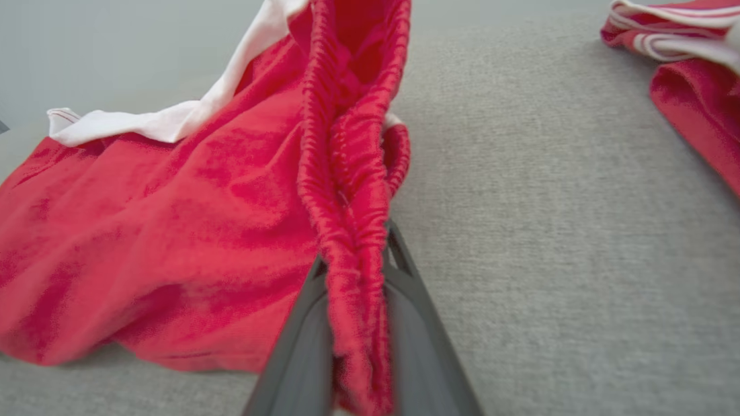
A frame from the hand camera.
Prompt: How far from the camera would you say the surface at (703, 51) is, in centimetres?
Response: 12.4 cm

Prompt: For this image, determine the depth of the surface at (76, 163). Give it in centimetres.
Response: 19.4 cm

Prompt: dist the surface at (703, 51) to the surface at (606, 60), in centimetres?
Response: 6.0 cm

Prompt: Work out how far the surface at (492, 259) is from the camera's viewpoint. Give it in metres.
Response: 0.118 m

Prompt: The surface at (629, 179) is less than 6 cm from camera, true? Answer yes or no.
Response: no

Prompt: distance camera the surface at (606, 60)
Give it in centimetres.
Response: 18.0 cm

